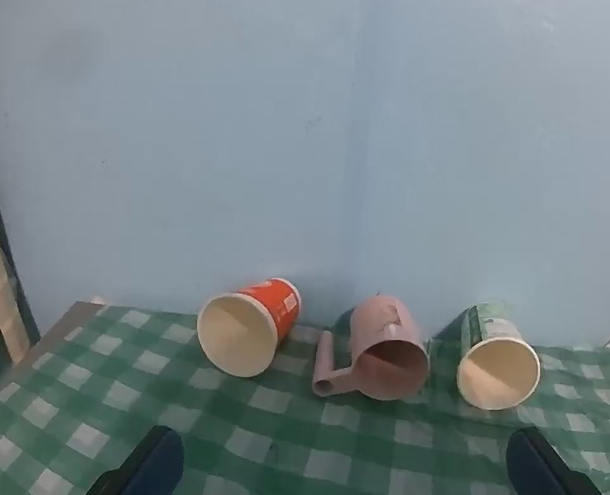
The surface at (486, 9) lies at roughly 332 mm from the camera.
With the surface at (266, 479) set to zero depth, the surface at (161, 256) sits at 207 mm.
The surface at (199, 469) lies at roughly 267 mm from the camera.
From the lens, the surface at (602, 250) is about 410 mm away.
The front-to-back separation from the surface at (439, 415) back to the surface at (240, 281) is 133 mm.
